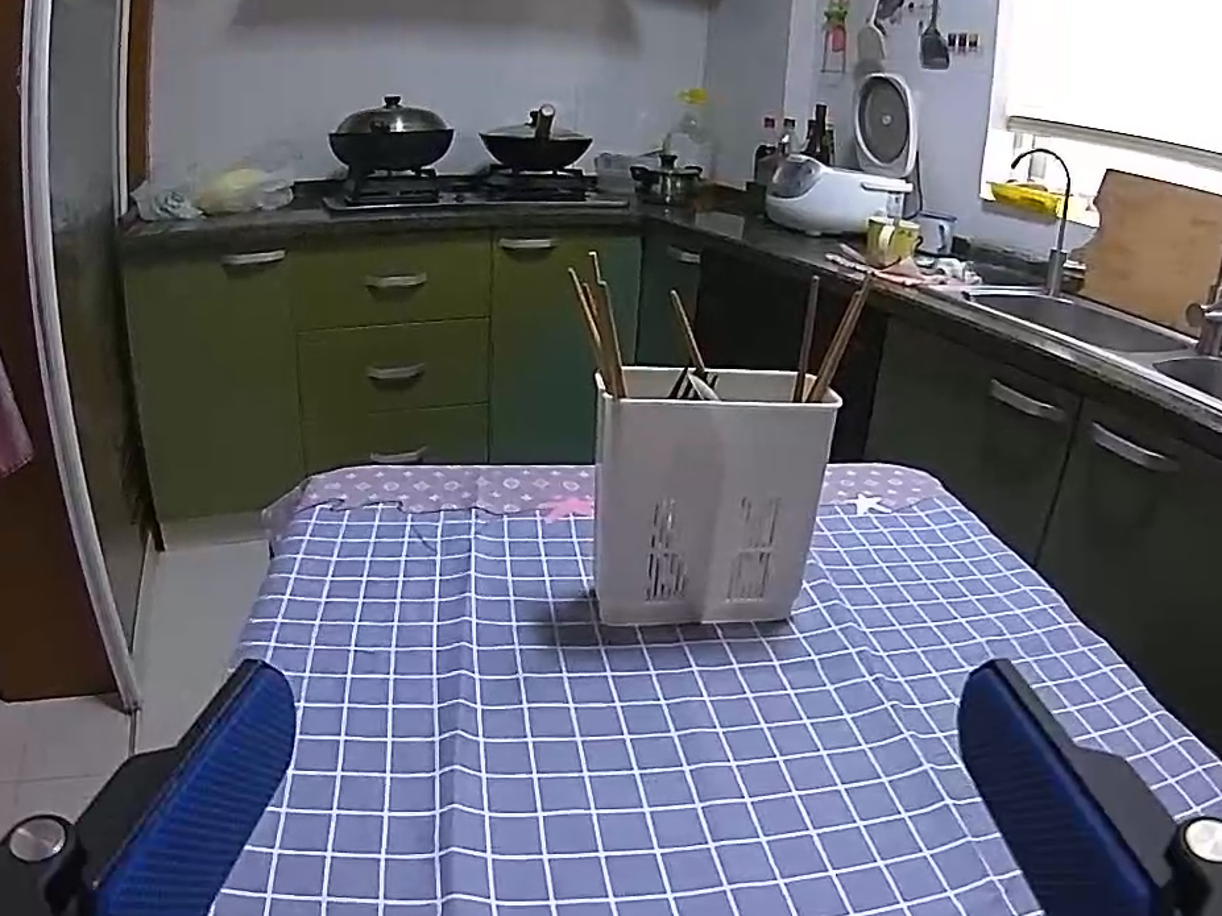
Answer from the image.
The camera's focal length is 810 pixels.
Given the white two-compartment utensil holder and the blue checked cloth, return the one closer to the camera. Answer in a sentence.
The blue checked cloth is nearer the lens.
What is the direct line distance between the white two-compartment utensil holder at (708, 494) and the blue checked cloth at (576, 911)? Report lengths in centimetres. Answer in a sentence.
I'd say 25.5 cm.
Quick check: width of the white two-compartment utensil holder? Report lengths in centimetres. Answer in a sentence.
My estimate is 13.8 cm.
